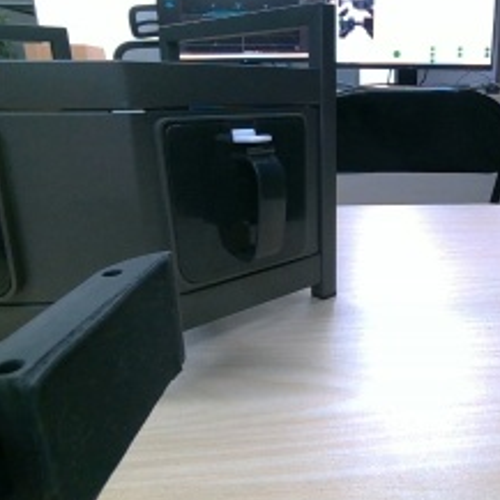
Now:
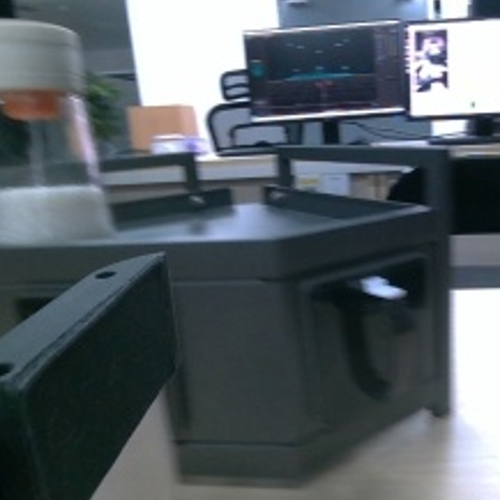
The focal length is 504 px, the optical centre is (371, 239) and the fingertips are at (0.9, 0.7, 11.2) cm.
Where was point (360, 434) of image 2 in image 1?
[232, 305]
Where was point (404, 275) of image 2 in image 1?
[279, 134]
